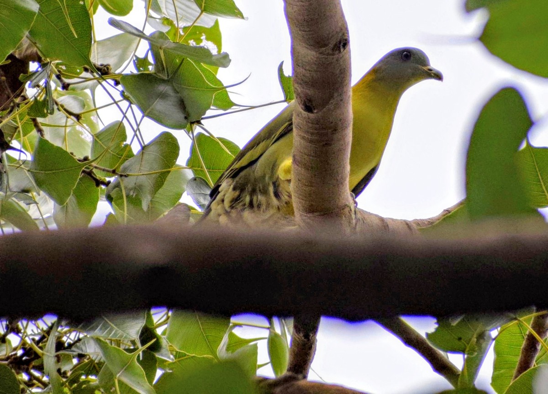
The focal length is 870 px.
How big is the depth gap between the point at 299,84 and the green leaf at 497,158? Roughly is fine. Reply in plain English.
It's 22 centimetres deeper.
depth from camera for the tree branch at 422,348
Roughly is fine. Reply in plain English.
I'd say 74 centimetres.
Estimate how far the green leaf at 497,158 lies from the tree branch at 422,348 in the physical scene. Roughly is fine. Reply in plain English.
~27 centimetres
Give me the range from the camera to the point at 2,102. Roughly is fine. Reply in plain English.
Approximately 93 centimetres.
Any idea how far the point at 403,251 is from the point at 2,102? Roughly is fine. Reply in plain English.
59 centimetres or so.
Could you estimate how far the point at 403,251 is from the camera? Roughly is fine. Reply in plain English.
It's about 49 centimetres away.
